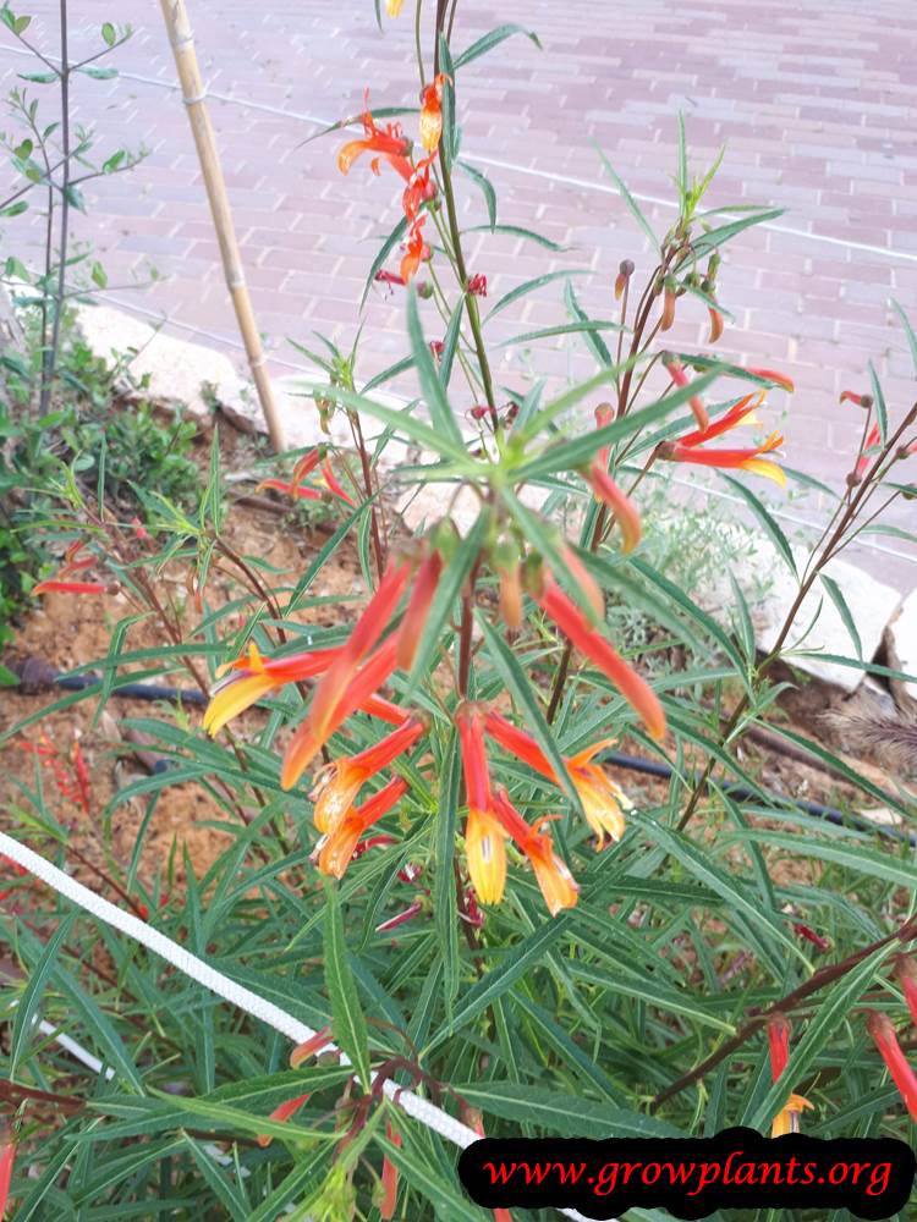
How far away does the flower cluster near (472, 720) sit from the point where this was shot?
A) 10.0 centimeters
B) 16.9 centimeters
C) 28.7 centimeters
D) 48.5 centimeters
C
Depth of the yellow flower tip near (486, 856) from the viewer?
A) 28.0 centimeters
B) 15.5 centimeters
A
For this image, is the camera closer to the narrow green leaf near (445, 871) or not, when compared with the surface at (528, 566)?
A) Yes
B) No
B
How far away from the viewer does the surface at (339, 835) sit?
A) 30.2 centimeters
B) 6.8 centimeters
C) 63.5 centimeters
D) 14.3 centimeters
A
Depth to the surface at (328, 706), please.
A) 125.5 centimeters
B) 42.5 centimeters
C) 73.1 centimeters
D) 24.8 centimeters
D
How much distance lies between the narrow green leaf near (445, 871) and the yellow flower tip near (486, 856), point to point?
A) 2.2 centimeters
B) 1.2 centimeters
A
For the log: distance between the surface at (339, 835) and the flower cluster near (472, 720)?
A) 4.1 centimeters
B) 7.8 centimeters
A
